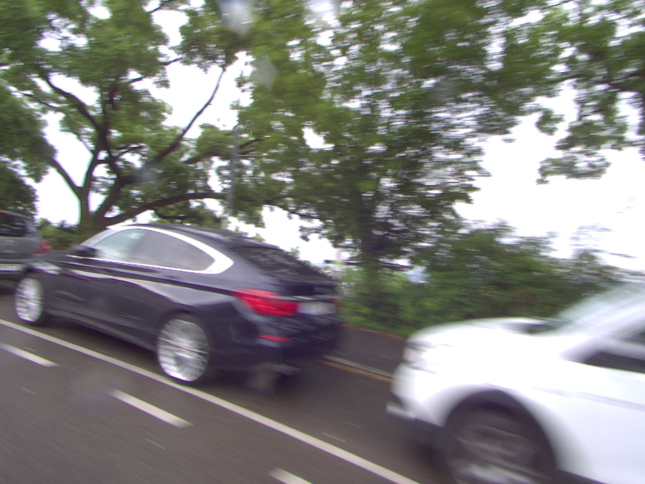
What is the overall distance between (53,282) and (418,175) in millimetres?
7467

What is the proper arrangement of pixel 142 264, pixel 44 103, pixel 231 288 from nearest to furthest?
pixel 231 288 < pixel 142 264 < pixel 44 103

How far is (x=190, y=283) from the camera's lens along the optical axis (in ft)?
13.4

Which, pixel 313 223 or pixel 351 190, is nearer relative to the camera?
pixel 351 190

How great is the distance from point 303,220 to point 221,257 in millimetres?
13399

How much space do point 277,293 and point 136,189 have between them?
14826 millimetres

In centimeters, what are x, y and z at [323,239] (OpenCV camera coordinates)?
(8, -11, 1910)

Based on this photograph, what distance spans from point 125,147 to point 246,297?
1595cm

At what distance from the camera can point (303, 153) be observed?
7846mm

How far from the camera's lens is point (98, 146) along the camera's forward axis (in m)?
15.4

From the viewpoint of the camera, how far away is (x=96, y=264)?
4.96 metres

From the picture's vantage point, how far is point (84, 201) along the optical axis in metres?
15.5

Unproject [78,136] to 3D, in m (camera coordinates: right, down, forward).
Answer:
(-9.36, -3.87, 15.84)

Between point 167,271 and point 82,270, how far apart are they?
138 centimetres

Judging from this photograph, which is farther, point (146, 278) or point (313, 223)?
point (313, 223)

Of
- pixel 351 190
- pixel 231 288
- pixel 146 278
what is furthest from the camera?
pixel 351 190

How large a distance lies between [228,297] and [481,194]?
24.3ft

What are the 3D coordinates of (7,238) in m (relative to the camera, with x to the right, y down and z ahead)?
(-5.46, -0.06, 7.17)

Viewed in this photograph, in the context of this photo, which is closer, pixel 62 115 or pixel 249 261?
pixel 249 261

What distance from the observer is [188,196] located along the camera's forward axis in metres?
16.0

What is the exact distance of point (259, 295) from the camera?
381 centimetres

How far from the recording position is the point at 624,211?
6.02 meters

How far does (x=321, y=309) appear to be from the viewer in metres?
4.40
